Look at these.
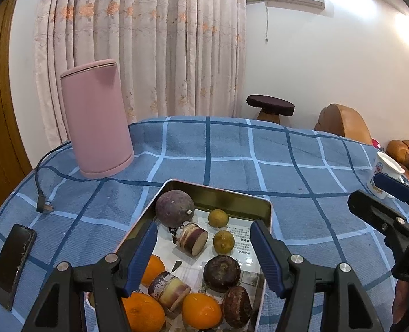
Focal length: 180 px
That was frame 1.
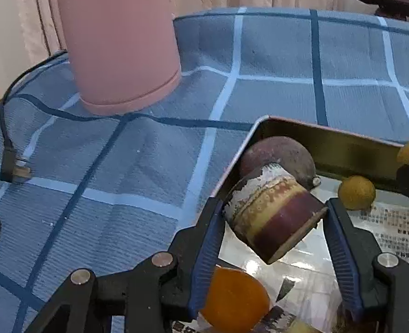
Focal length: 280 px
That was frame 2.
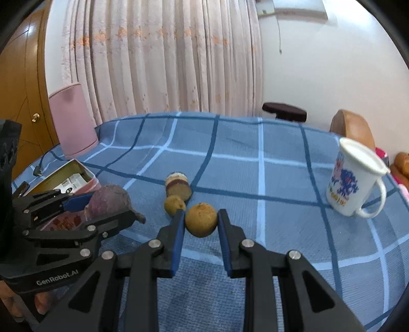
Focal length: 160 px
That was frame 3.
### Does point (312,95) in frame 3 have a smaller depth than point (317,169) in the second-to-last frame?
No.

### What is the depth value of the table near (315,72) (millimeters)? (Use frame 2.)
Roughly 317 millimetres.

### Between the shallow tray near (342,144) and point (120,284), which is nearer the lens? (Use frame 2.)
Point (120,284).

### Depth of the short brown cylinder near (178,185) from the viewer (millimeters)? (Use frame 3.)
Roughly 202 millimetres.

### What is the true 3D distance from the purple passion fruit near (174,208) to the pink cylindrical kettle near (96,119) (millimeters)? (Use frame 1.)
Roughly 220 millimetres.

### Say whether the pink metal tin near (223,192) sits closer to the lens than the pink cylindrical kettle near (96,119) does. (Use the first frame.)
Yes.

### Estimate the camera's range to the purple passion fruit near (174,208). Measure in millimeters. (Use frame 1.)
Roughly 207 millimetres.

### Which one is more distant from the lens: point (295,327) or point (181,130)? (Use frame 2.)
Point (181,130).

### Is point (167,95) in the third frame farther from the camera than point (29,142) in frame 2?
Yes.

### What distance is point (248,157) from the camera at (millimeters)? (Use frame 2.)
Roughly 177 millimetres.

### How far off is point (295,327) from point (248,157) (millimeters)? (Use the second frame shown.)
Roughly 105 millimetres.

